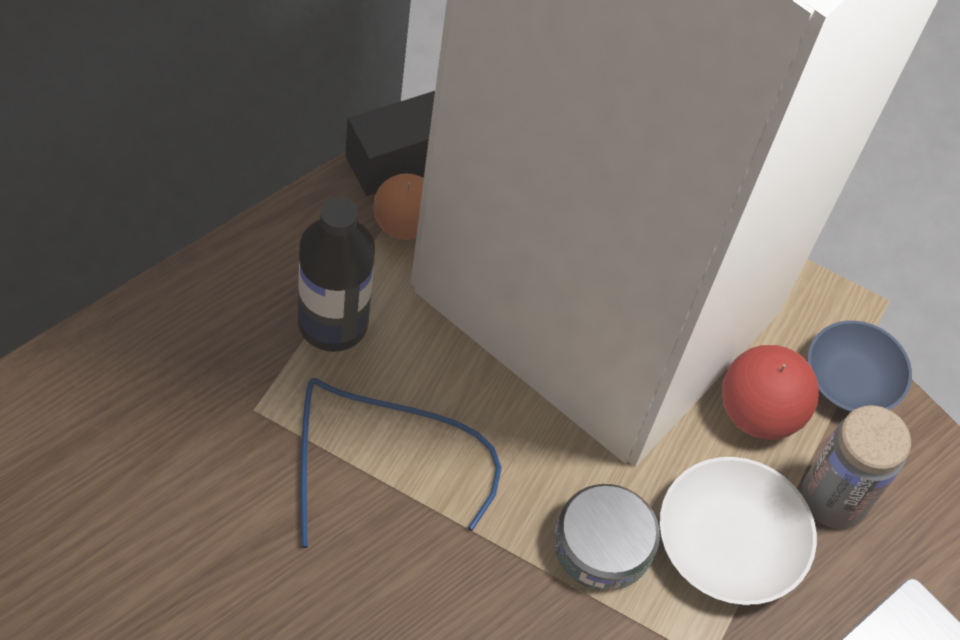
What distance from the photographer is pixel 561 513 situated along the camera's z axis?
55.32 inches

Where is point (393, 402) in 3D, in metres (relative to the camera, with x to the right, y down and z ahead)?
(-0.075, 0.072, 1.476)

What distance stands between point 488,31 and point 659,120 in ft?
0.491

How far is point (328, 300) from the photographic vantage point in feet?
4.657

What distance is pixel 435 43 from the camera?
2.660 meters

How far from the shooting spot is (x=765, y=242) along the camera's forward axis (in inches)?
49.81

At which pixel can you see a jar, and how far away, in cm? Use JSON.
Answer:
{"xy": [856, 466], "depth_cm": 136.5}

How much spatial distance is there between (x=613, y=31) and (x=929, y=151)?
5.518 feet

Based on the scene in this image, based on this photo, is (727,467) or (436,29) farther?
(436,29)

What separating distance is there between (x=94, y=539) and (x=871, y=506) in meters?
0.647

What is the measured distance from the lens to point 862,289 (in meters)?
1.586

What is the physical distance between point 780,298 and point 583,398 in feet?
0.686

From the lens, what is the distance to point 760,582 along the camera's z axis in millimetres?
1418

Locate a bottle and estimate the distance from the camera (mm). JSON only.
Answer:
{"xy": [335, 278], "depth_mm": 1390}

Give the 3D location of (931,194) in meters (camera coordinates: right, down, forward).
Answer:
(0.696, -0.194, 2.610)

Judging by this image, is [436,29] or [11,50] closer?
[11,50]

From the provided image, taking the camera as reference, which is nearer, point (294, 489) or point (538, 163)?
point (538, 163)

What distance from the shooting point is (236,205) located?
201.6 centimetres

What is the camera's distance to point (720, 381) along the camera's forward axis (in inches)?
59.86
